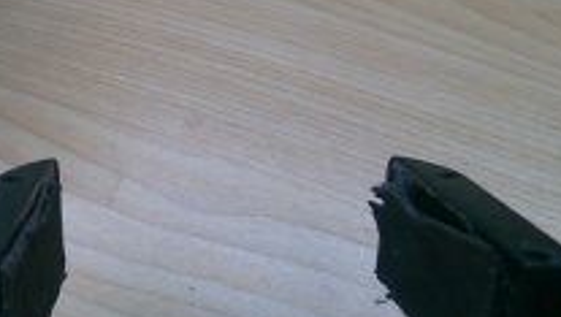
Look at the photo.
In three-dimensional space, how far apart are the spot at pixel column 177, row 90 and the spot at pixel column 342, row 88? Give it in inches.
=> 2.1 in
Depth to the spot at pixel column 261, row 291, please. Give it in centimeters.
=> 15.1 cm
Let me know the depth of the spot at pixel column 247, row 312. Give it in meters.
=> 0.147 m
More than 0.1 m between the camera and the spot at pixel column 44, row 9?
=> yes
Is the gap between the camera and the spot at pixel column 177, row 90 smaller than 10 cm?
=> no
